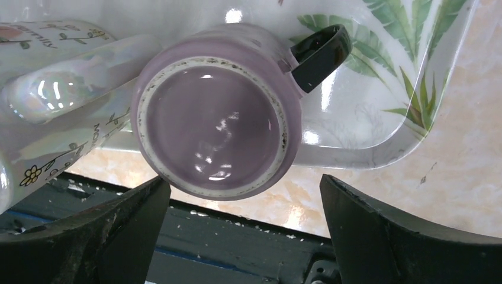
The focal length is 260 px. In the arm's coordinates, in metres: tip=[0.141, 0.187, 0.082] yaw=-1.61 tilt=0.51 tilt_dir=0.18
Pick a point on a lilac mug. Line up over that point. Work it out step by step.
Lilac mug: pixel (224, 85)
Where the gripper would land: (244, 179)
Error right in the image ≈ -0.004 m
Error up in the image ≈ 0.057 m
Image right, in the arm's axes = (cos(yaw), sin(yaw)) = (cos(-1.61), sin(-1.61)) = (-0.039, -0.999)
Image up, in the arm's axes = (-sin(yaw), cos(yaw)) = (0.999, -0.039)
Move = error right * image right + error up * image up = -0.004 * (-0.039, -0.999) + 0.057 * (0.999, -0.039) = (0.057, 0.002) m
Target = tip + move = (0.141, 0.187) + (0.057, 0.002) = (0.198, 0.189) m
Length of the move = sqrt(0.057^2 + 0.002^2) = 0.057 m
Lined up before the move (within 0.02 m)? 0.057 >= 0.02, so no
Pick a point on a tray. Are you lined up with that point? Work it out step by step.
Tray: pixel (370, 109)
Where the gripper would land: (244, 179)
Error right in the image ≈ 0.086 m
Error up in the image ≈ 0.028 m
Image right, in the arm's axes = (cos(yaw), sin(yaw)) = (cos(-1.61), sin(-1.61)) = (-0.039, -0.999)
Image up, in the arm's axes = (-sin(yaw), cos(yaw)) = (0.999, -0.039)
Move = error right * image right + error up * image up = 0.086 * (-0.039, -0.999) + 0.028 * (0.999, -0.039) = (0.025, -0.087) m
Target = tip + move = (0.141, 0.187) + (0.025, -0.087) = (0.166, 0.100) m
Length of the move = sqrt(0.025^2 + (-0.087)^2) = 0.091 m
Lined up (within 0.02 m)? 0.091 >= 0.02, so no
